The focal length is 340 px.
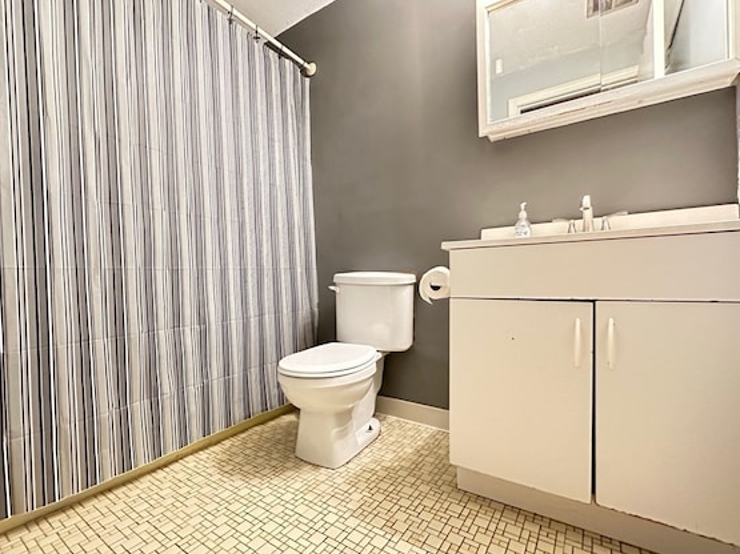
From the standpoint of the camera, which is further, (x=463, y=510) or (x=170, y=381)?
(x=170, y=381)

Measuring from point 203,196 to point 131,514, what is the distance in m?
1.16

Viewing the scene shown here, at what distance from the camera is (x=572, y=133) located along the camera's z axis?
1.34 m

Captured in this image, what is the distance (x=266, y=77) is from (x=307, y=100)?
32 cm

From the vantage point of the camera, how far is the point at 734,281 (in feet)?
2.48

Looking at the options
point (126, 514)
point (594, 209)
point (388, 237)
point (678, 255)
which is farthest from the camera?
point (388, 237)

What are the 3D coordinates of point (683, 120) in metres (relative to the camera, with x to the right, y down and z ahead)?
(1.03, -0.51, 1.16)

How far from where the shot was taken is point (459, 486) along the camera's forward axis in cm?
116

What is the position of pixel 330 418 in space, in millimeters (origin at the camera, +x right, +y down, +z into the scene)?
(-156, 552, 1319)

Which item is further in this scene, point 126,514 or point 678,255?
point 126,514

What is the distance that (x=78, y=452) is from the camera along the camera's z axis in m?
1.06

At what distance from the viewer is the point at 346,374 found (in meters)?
1.23

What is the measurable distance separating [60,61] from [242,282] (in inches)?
37.1

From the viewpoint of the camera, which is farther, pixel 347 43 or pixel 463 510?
pixel 347 43

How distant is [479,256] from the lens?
108 centimetres

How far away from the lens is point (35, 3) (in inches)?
40.4

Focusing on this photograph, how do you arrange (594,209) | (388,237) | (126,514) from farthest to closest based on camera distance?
(388,237)
(594,209)
(126,514)

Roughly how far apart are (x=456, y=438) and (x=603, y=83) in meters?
1.34

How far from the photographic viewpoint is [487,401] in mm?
1055

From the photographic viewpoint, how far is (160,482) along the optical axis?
4.04ft

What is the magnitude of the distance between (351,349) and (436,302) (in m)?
0.46

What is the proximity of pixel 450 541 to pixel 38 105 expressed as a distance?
67.9 inches

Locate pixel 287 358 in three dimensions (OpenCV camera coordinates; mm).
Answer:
(-329, 327, 1355)
